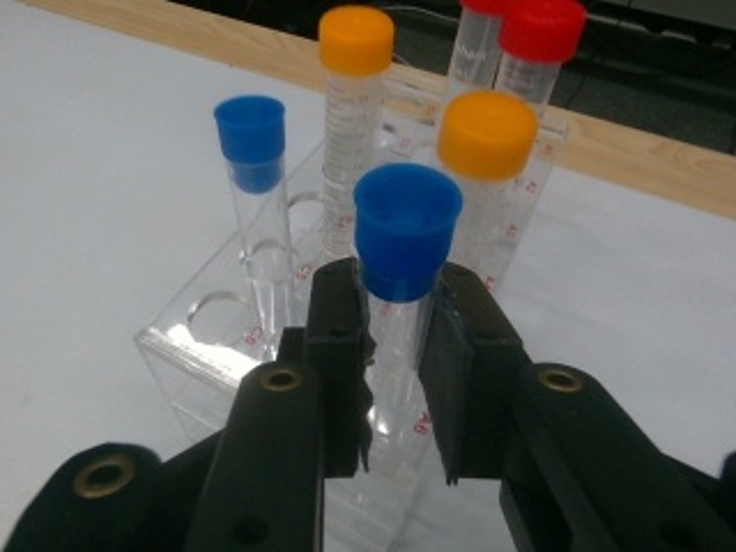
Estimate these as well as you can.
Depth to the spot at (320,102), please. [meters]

Approx. 0.323 meters

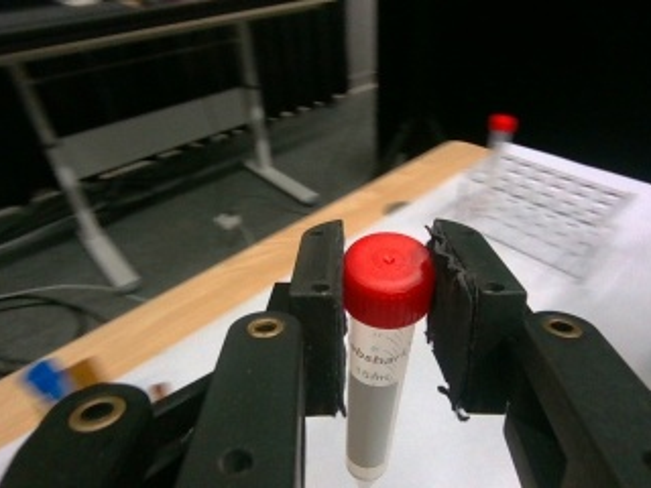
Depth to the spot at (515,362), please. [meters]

Approx. 0.073 meters

